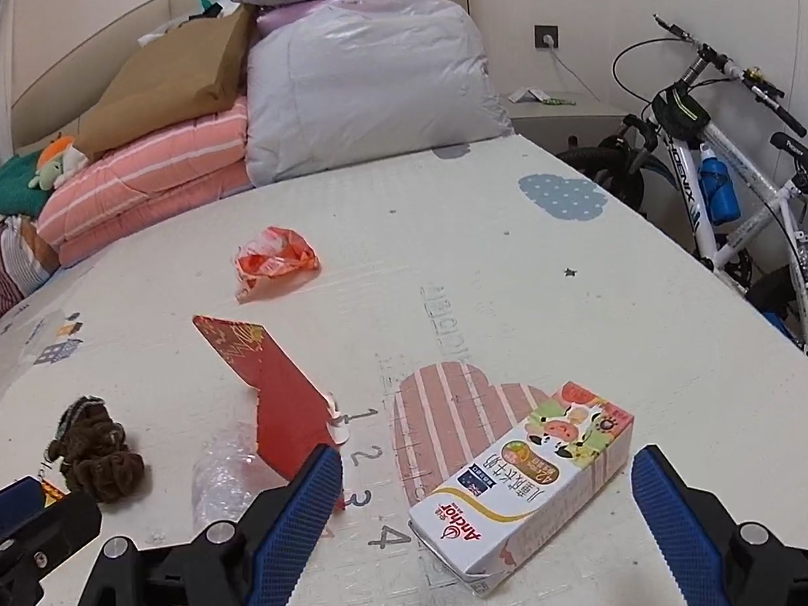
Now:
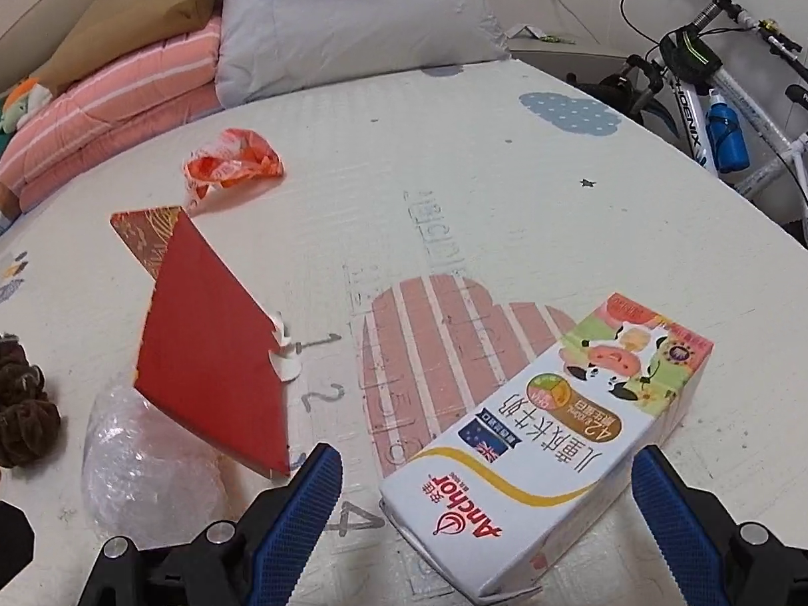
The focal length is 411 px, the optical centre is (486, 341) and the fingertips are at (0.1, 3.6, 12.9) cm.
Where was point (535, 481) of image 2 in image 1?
[502, 507]
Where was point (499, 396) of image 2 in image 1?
[486, 454]
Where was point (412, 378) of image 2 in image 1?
[430, 442]
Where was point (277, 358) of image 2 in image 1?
[331, 427]
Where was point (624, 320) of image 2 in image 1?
[572, 401]
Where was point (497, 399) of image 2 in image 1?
[484, 456]
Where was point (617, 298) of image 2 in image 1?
[570, 385]
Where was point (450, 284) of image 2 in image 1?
[457, 370]
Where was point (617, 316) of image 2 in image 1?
[567, 398]
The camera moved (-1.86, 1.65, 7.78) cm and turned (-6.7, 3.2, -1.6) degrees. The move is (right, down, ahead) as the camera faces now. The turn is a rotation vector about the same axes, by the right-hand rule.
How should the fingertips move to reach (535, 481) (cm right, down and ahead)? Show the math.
Match in image 1: (502, 507)
Lens distortion: small
Corrected for the turn = (502, 507) rotated by (6.7, -3.2, 1.6) degrees = (475, 453)
Parallax in x = 475 − 535 = -60 px
Pixels from centre = 475 − 486 = -11 px
Depth = (focal length × move right − pixels from centre × move ahead) ÷ parallax = (411 × (-1.86) − (-11) × 7.78) ÷ (-60) = (-764.46 − (-85.58)) ÷ (-60) = -678.88 ÷ (-60) = 11.3 cm
Right of the camera ≈ 1.4 cm
Down from the camera ≈ 4.0 cm
Offset = (right, down, depth) − fingertips = (1.4, 4.0, 11.3) − (0.1, 3.6, 12.9) = (1.3, 0.4, -1.6) cm
Is that point where the fingertips would close? yes
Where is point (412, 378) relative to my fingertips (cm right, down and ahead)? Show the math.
Match in image 1: (430, 442)
Lens distortion: too large to triangulate
Estimated depth ≈ 18.4 cm
Right of the camera = (x − centre x) × depth ÷ focal length = (412 − 486) × 18.4 ÷ 411 = -3.3 cm
Down from the camera = (y − centre y) × depth ÷ focal length = (378 − 341) × 18.4 ÷ 411 = 1.7 cm
Offset = (right, down, depth) − fingertips = (-3.3, 1.7, 18.4) − (0.1, 3.6, 12.9) = (-3.4, -1.9, 5.5) cm
Is that point where the fingertips would close? no
